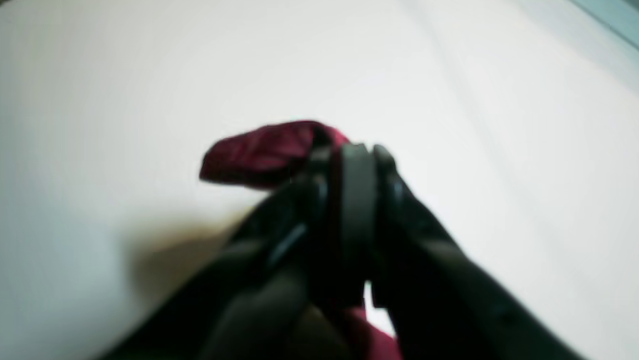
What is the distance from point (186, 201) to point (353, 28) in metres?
0.18

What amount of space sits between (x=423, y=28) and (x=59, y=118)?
0.26 m

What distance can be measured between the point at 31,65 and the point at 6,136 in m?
0.05

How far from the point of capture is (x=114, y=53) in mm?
240

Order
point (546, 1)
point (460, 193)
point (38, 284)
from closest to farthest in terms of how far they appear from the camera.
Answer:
point (38, 284) → point (460, 193) → point (546, 1)

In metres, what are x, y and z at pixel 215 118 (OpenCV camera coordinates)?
(-0.061, -0.036, 0.234)

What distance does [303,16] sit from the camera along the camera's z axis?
0.29m

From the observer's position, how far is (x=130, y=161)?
8.33 inches

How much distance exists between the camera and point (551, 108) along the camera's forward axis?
301mm

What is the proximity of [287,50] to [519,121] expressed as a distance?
0.589ft

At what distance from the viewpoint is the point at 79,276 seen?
181 millimetres

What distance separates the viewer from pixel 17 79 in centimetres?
22.1

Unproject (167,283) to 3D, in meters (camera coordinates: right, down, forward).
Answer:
(-0.071, 0.049, 0.186)

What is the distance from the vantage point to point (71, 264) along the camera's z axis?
18.3 centimetres

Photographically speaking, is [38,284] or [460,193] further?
[460,193]

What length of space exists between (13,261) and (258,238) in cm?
15.9

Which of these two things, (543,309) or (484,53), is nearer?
(543,309)

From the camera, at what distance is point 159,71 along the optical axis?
24.1 cm

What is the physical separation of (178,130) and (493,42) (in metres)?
0.26

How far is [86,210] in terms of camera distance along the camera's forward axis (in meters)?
0.20

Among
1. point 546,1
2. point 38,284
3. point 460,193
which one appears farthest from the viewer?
point 546,1

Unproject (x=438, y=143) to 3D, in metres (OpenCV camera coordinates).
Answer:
(0.081, -0.024, 0.261)
